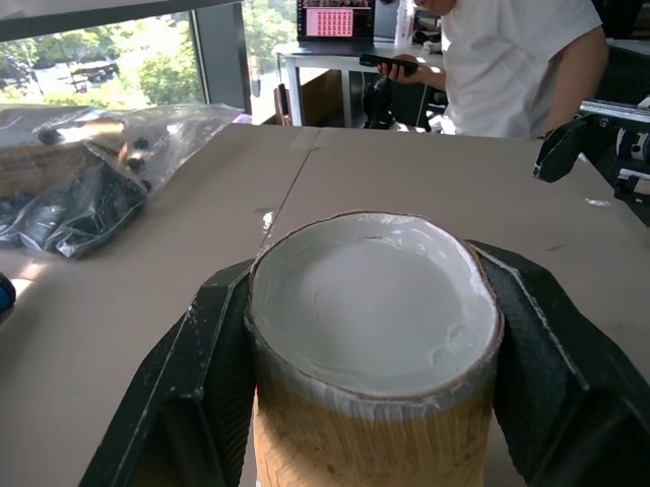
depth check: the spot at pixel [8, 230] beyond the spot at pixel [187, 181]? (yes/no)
No.

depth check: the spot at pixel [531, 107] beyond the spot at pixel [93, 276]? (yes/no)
Yes.

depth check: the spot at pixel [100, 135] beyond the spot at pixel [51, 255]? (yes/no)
Yes.

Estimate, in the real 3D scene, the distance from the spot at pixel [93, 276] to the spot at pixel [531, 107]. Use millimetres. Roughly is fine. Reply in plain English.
Close to 907 millimeters.

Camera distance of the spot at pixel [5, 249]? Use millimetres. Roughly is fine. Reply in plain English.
Approximately 375 millimeters.

